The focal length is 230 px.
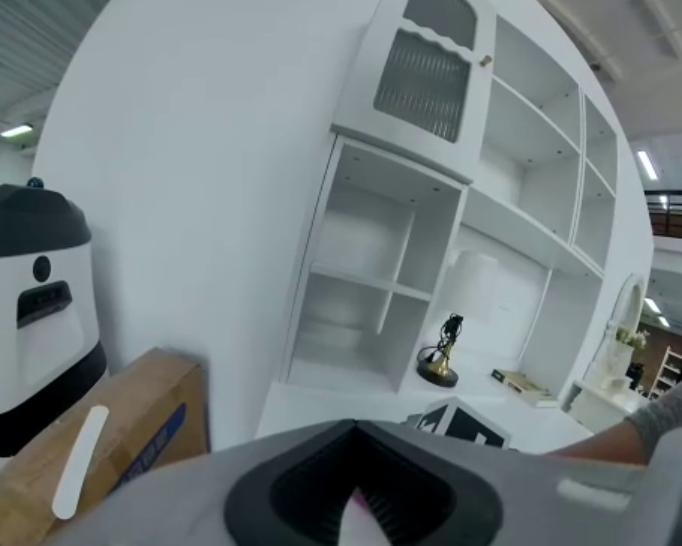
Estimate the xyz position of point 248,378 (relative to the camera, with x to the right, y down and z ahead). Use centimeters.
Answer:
(-31.4, 34.2, 67.0)

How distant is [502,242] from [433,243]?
0.415m

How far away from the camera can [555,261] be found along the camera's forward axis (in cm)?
62.9

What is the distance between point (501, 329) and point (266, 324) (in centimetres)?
87.1

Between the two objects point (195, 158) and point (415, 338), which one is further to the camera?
point (195, 158)

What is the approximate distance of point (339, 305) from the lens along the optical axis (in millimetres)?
672

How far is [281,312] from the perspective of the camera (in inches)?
25.89

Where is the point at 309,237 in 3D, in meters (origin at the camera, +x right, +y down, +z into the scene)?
(-0.056, -0.064, 0.407)

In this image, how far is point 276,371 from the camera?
42.4 cm

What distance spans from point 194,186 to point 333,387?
664 mm

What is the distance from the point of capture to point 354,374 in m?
0.519

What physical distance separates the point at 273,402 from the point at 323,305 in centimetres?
34.3

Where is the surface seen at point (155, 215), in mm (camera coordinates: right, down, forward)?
(-563, -192, 588)

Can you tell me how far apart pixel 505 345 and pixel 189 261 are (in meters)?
1.187

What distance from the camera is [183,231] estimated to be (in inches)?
23.73

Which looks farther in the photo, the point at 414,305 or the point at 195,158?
the point at 195,158

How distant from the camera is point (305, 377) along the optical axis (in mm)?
456

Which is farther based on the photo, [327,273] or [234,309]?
[234,309]

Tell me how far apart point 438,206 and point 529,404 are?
28.08 inches

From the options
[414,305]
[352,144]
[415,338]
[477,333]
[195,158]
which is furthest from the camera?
[477,333]

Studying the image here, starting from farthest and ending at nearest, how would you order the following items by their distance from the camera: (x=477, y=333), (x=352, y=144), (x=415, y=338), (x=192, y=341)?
1. (x=477, y=333)
2. (x=192, y=341)
3. (x=415, y=338)
4. (x=352, y=144)

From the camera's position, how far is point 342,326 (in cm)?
66.8

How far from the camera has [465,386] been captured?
580 millimetres
